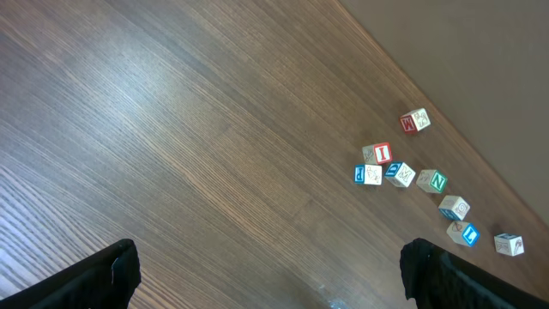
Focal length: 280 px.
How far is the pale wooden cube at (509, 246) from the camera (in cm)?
48.4
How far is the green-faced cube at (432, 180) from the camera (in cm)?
48.4
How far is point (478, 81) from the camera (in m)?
0.428
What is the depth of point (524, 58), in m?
0.360
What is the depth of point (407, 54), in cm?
47.2
